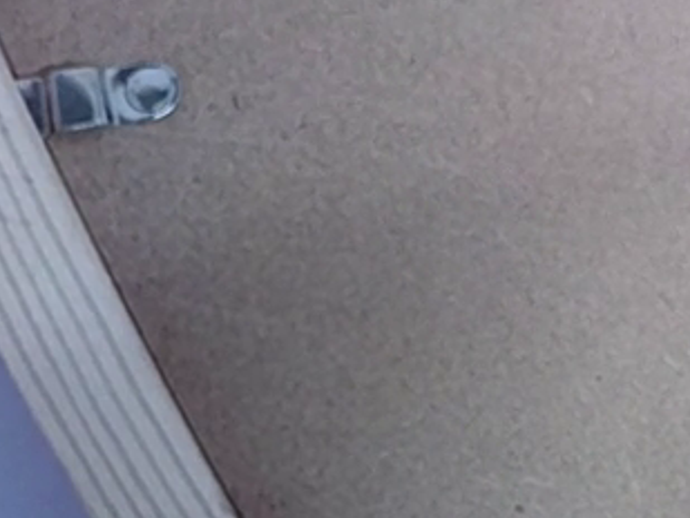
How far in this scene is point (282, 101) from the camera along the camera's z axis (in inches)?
4.02

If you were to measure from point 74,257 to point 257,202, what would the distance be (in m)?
0.026

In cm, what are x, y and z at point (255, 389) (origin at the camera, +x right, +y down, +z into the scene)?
(-1.1, 1.7, 9.6)

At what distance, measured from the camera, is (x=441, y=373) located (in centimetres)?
10.2

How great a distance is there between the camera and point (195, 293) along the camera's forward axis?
0.313ft

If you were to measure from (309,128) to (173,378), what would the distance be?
38 mm

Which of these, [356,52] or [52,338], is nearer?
[52,338]

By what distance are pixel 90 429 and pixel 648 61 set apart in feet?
0.346

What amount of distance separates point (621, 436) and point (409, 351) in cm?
3.7

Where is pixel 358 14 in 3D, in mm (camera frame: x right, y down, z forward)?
(2, -36, 108)

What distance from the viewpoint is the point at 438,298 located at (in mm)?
104

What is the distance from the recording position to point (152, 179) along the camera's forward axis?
0.096 meters

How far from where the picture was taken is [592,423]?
10.8cm

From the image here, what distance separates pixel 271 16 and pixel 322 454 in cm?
6.0

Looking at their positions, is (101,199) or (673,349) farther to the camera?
(673,349)

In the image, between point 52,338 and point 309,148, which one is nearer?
point 52,338

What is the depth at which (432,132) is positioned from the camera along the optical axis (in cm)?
10.8

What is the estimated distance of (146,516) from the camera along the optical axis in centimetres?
7.9

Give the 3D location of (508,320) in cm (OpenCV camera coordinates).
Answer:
(2.3, 0.9, 10.6)

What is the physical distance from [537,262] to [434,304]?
1.8 cm

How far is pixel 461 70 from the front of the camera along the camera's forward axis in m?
0.111
